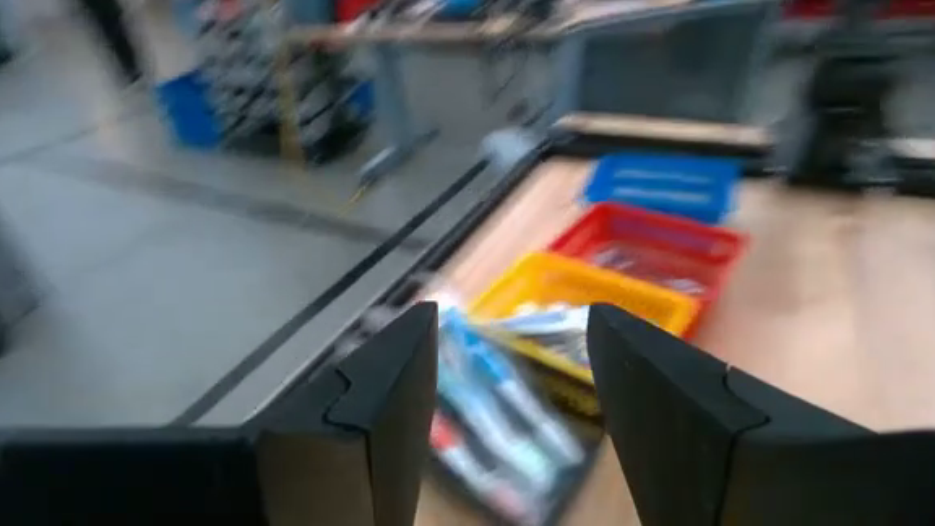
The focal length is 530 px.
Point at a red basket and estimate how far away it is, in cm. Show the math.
Location: (679, 252)
Endpoints: (589, 208), (722, 288)
Span in pixels = √((722 - 589)² + (288 - 208)²) = 155 px
Physical span ≈ 14.7 cm
Distance from the camera = focal length · physical span / span in pixels = 530 · 14.7 / 155 = 50.3 cm
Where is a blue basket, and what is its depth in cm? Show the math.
Location: (682, 185)
Endpoints: (590, 181), (733, 192)
Span in pixels = √((733 - 590)² + (192 - 181)²) = 143 px
Physical span ≈ 15.5 cm
Distance from the camera = focal length · physical span / span in pixels = 530 · 15.5 / 143 = 57.4 cm
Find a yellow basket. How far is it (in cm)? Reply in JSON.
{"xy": [549, 280], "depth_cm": 48.8}
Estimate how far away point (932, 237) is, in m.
0.53
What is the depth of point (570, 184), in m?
0.72
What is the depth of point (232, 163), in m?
3.29
